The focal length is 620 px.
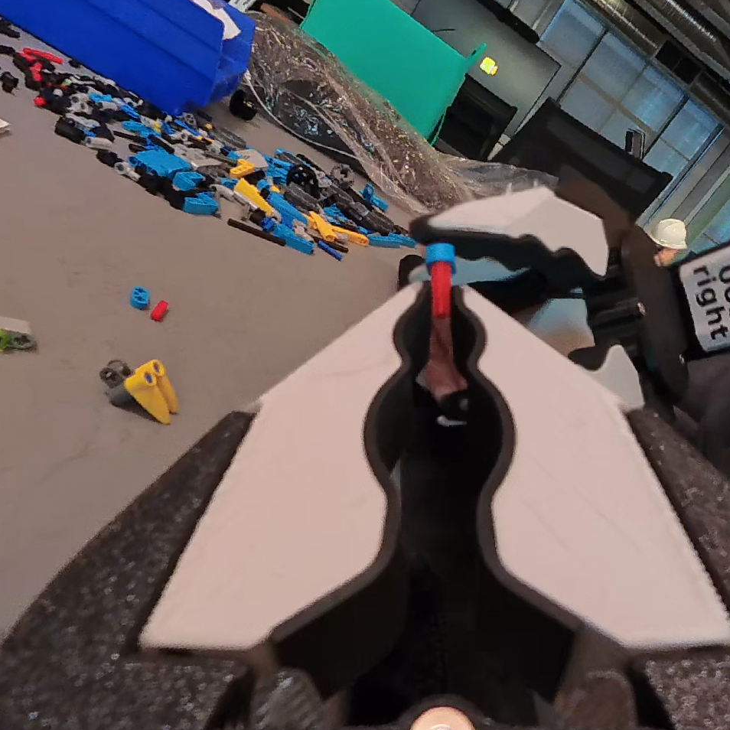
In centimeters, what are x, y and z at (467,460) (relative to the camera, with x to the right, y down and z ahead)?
(5.6, 4.9, 31.7)

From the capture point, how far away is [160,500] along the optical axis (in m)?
0.084

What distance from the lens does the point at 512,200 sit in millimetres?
176

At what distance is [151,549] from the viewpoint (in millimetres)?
78

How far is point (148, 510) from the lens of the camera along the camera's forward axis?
0.083m

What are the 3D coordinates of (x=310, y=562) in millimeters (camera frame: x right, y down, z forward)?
(-6, 23, 74)

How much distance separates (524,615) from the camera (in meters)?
0.069

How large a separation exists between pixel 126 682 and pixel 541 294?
18.7cm

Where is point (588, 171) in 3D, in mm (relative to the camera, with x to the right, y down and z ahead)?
(592, -506, 1523)

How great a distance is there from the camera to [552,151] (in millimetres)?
1591

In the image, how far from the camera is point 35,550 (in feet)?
0.622

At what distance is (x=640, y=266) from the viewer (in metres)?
0.230

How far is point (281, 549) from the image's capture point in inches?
2.98
